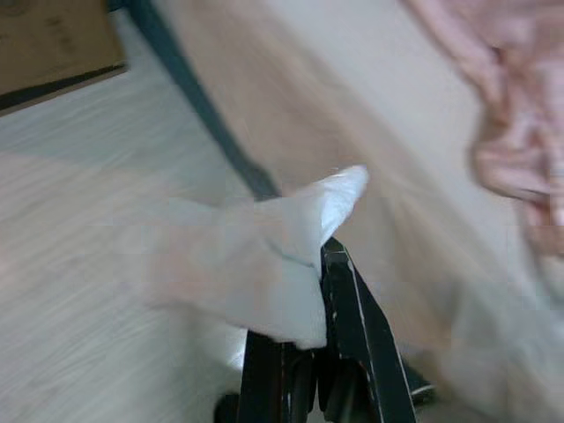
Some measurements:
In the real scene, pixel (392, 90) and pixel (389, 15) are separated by 9 cm, point to point.
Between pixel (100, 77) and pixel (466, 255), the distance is 86 cm.
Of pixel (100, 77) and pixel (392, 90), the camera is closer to pixel (392, 90).
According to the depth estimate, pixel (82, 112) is 83 cm from the camera.
